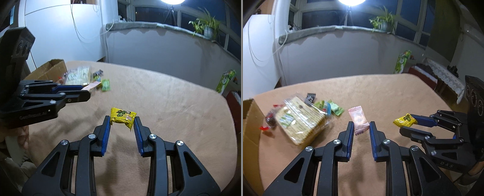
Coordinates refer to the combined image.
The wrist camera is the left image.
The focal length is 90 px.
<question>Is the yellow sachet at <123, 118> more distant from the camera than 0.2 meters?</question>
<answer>No.</answer>
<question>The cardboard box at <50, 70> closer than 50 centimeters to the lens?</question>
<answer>Yes.</answer>
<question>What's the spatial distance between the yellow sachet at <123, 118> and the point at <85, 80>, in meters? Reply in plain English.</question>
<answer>Straight-line distance, the yellow sachet at <123, 118> to the point at <85, 80>: 0.176 meters.</answer>
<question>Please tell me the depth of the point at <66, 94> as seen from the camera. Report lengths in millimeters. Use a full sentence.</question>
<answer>From the viewpoint of this photo, the point at <66, 94> is 123 millimeters away.</answer>
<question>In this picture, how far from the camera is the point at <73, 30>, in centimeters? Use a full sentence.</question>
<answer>Looking through the camera, the point at <73, 30> is about 43.3 centimeters away.</answer>
